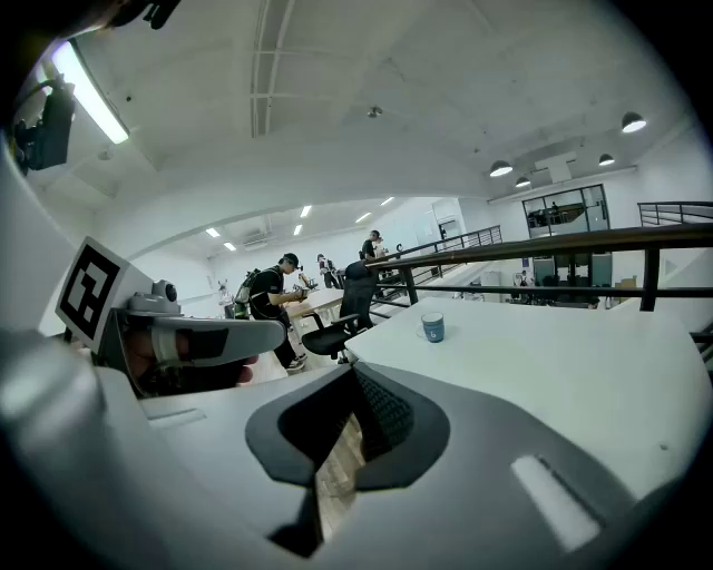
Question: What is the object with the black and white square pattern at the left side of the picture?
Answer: It is a square marker tag with a black and white pattern, like those used for tracking.

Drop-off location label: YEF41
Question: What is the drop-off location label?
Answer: YEF41

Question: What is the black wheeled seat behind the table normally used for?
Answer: It is an office chair, normally used for sitting at a desk or table.

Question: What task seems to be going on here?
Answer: Someone seems to be using a hand-held gripper at a white table, perhaps to handle something on it.

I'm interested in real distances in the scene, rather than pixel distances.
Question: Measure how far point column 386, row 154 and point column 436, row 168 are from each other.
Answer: Approximately 1.53 m.

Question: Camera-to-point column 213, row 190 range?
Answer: Approximately 1.70 m.

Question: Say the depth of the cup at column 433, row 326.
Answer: Approximately 0.53 m.

